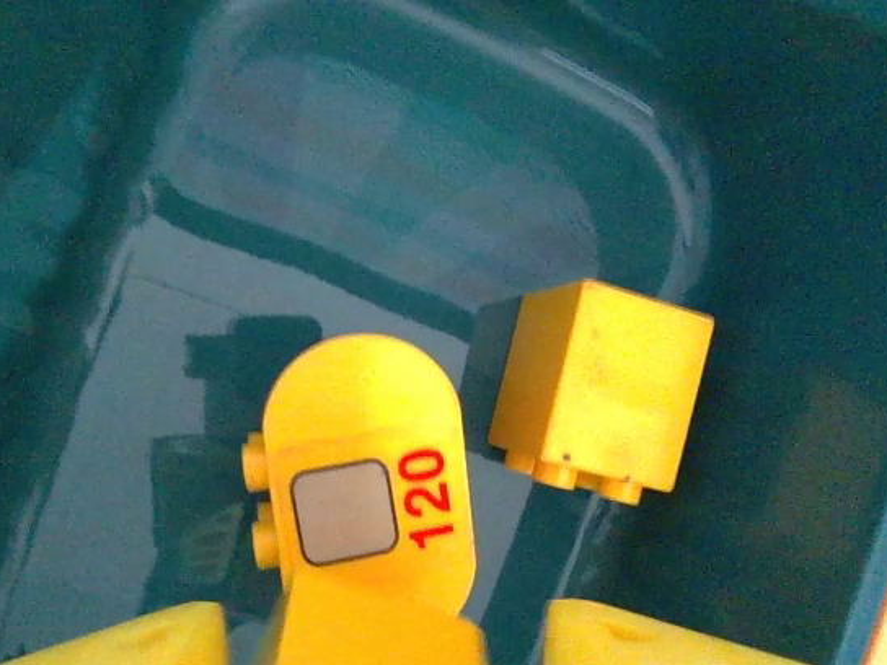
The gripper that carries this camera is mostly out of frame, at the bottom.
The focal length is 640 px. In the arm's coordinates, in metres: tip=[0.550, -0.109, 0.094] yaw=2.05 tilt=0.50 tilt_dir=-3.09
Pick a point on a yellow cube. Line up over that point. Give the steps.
Yellow cube: pixel (600, 383)
Going straight down, the gripper lands at: (384, 635)
Gap right in the image ≈ 0.052 m
Gap up in the image ≈ 0.037 m
Image right, in the arm's axes = (cos(yaw), sin(yaw)) = (cos(2.05), sin(2.05)) = (-0.461, 0.887)
Image up, in the arm's axes = (-sin(yaw), cos(yaw)) = (-0.887, -0.461)
Move = gap right × image right + gap up × image up = 0.052 × (-0.461, 0.887) + 0.037 × (-0.887, -0.461) = (-0.057, 0.029) m
New position = tip + move = (0.550, -0.109) + (-0.057, 0.029) = (0.493, -0.080) m
Length of the move = √((-0.057)² + 0.029²) = 0.064 m
Lined up before the move (within 0.02 m)? 0.064 ≥ 0.02, so no
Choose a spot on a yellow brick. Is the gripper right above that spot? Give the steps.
Yellow brick: pixel (364, 489)
Going straight down, the gripper lands at: (384, 635)
Gap right in the image ≈ 0.002 m
Gap up in the image ≈ 0.017 m
Image right, in the arm's axes = (cos(yaw), sin(yaw)) = (cos(2.05), sin(2.05)) = (-0.461, 0.887)
Image up, in the arm's axes = (-sin(yaw), cos(yaw)) = (-0.887, -0.461)
Move = gap right × image right + gap up × image up = 0.002 × (-0.461, 0.887) + 0.017 × (-0.887, -0.461) = (-0.016, -0.006) m
New position = tip + move = (0.550, -0.109) + (-0.016, -0.006) = (0.534, -0.115) m
Length of the move = √((-0.016)² + (-0.006)²) = 0.017 m
Lined up (within 0.02 m)? 0.017 < 0.02, so yes
